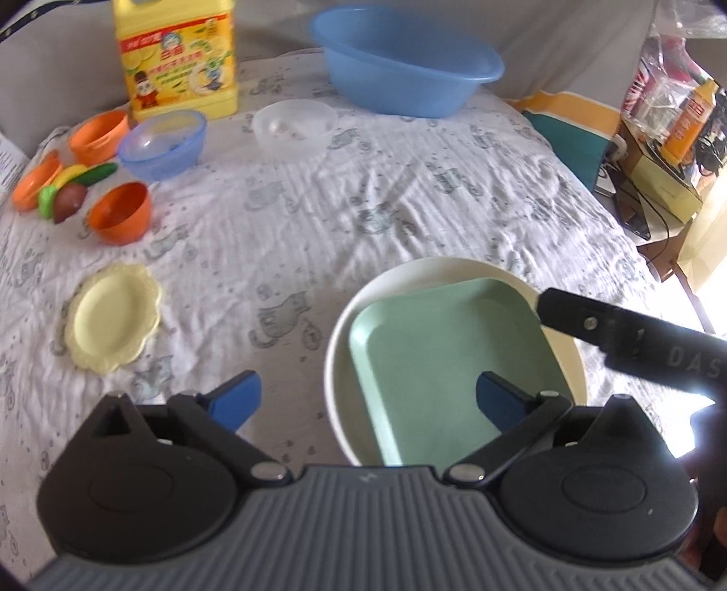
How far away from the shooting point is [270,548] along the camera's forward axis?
4.0 centimetres

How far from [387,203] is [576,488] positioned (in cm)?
28.6

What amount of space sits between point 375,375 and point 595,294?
23.2cm

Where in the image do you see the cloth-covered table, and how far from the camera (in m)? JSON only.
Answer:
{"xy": [364, 218], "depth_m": 0.292}

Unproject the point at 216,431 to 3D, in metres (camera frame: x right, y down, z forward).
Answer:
(-0.038, 0.035, 0.073)

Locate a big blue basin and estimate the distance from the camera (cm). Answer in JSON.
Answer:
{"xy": [405, 68], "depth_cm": 30.1}

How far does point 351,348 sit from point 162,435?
0.136 metres

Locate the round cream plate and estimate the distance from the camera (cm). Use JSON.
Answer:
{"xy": [339, 346], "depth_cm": 20.6}

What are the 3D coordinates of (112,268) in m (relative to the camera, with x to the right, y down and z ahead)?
(-0.216, -0.019, 0.226)

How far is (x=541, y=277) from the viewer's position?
0.905ft

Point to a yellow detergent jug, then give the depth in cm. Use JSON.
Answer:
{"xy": [175, 59], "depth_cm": 27.5}

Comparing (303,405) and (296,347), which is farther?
(296,347)

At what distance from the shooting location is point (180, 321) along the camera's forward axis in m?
0.218

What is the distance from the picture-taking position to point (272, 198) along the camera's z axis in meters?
0.296

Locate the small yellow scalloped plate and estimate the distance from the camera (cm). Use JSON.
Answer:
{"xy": [114, 318], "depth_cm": 20.8}

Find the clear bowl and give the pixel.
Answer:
(296, 127)

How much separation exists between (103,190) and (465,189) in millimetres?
403

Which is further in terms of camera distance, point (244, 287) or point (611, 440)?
point (244, 287)

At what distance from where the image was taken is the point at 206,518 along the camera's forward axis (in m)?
0.044

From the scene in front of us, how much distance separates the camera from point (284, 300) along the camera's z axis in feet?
0.784

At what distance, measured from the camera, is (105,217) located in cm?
23.8

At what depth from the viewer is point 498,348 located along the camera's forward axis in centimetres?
22.6

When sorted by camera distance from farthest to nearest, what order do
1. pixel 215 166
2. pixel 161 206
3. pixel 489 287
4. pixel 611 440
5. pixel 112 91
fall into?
pixel 112 91 > pixel 215 166 > pixel 161 206 > pixel 489 287 > pixel 611 440
